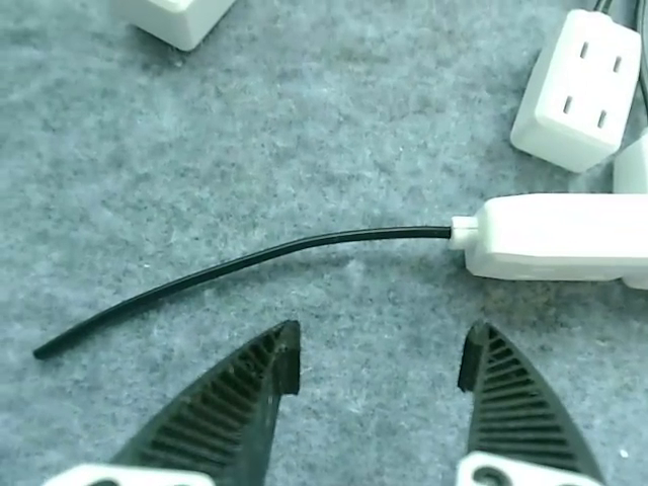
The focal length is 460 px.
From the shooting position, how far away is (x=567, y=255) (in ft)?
0.42

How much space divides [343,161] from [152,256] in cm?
7.1

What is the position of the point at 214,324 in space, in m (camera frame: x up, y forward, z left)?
(-0.026, 0.144, 0.038)

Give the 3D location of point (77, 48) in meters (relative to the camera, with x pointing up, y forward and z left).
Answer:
(0.069, 0.161, 0.091)

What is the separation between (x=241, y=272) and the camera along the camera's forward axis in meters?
0.15

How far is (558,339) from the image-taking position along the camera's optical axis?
0.15m

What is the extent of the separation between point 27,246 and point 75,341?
0.04 m

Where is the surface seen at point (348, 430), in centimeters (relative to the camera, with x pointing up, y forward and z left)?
(-5.7, 13.9, -0.4)

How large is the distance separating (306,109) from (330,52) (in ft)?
0.08

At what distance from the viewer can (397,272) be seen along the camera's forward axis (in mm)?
150

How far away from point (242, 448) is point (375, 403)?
2.58 inches

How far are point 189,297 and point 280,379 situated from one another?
51mm

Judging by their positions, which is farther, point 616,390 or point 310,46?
point 310,46

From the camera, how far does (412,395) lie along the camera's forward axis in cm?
14.2

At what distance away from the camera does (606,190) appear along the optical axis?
0.529 feet

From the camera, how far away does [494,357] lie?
10.5 centimetres

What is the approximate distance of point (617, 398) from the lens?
14.5 cm

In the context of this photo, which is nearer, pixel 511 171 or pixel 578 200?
pixel 578 200

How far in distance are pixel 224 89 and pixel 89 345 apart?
9.5cm

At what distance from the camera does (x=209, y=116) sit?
15.8 cm
